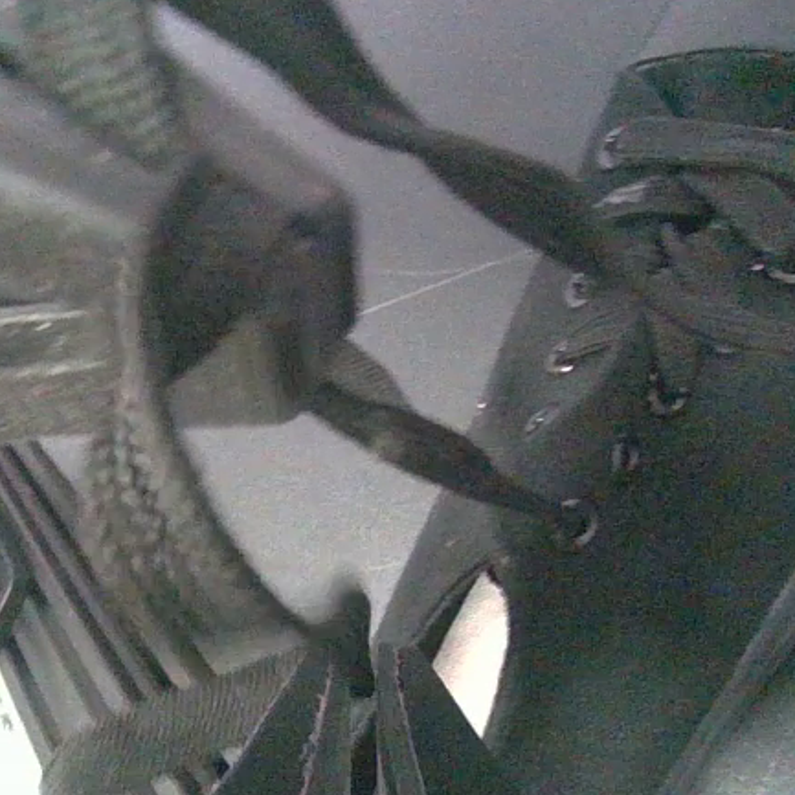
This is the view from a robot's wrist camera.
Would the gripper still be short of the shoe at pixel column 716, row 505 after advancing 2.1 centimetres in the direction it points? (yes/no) Yes
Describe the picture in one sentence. A dim, grainy close-up shows a dark lace-up shoe with metal eyelets, with a blurry dark lace and strap in front of it and gripper fingers at the bottom edge.
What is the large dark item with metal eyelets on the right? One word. Shoe
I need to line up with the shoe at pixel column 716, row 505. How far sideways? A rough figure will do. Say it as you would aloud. Six centimetres to the right
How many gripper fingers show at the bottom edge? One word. Two
